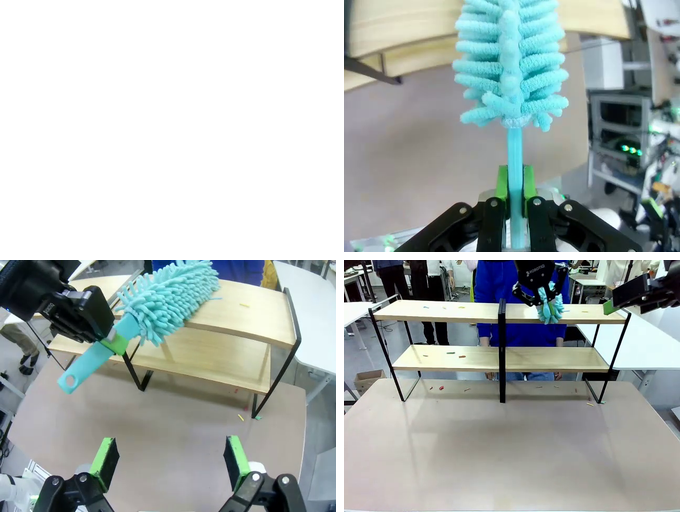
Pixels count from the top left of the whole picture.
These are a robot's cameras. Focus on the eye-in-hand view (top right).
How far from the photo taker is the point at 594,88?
140.5 centimetres

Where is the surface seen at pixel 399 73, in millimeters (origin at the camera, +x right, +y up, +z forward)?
(-198, 97, 286)

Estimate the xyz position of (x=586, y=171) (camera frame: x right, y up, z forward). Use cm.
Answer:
(92.7, -52.9, 221.0)

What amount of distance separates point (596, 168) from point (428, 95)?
2279 mm

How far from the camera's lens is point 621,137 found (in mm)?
2008

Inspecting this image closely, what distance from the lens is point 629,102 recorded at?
1410mm

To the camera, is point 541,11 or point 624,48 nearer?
point 541,11

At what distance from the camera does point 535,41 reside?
99 millimetres

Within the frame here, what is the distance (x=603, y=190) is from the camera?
2.37 metres

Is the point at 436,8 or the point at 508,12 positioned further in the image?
the point at 436,8

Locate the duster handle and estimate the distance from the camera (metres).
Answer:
(515,153), 0.120 metres

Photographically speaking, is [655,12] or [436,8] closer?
[436,8]

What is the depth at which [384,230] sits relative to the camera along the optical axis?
17.80 inches

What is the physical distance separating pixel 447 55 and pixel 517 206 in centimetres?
29.4

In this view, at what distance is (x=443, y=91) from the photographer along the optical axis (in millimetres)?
476

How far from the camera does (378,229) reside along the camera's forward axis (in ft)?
1.45

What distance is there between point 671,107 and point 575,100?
1.50m

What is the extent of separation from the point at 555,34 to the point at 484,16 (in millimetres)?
44
